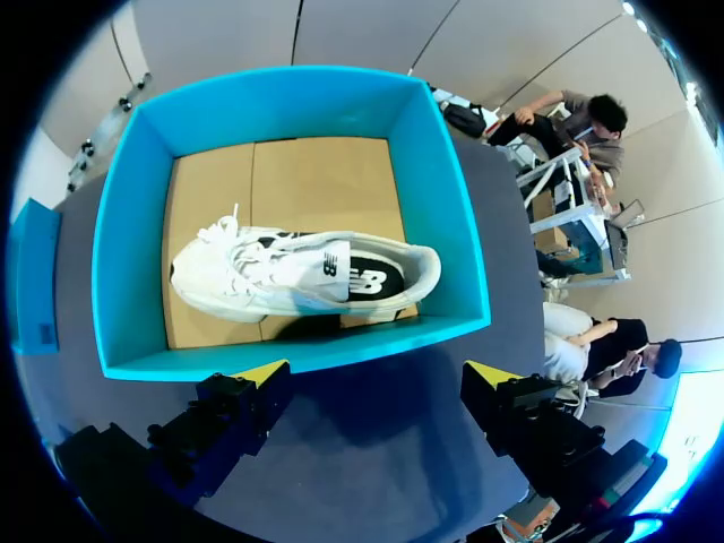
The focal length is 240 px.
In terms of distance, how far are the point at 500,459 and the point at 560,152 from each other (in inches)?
68.45

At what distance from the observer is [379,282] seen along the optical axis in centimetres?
26.4

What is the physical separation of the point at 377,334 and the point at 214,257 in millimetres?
178

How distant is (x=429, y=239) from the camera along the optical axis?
279mm

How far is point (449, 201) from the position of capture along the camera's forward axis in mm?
231

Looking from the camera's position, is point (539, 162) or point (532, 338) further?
point (539, 162)

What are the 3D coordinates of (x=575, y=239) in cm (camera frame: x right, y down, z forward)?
(99.8, -19.8, 88.6)

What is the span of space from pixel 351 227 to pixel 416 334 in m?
0.18

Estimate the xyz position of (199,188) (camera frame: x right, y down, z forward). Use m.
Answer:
(-0.252, -0.128, 0.250)

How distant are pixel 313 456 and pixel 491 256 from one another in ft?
1.44

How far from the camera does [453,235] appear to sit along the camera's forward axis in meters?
0.24

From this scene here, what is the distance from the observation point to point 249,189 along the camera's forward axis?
0.28 meters

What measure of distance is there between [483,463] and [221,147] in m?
0.74

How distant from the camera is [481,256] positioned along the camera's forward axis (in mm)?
207

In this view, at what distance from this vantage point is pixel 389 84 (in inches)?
8.71

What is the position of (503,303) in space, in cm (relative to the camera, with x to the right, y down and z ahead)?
(23.0, 4.6, 39.0)

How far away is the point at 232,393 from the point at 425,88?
1.089ft

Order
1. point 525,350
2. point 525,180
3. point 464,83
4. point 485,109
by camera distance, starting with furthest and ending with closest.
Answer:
1. point 485,109
2. point 464,83
3. point 525,180
4. point 525,350

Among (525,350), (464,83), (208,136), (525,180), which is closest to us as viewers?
(208,136)

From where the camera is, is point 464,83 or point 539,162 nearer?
point 464,83

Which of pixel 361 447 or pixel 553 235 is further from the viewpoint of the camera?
pixel 553 235

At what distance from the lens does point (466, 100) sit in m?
1.46

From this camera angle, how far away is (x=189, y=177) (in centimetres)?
24.4
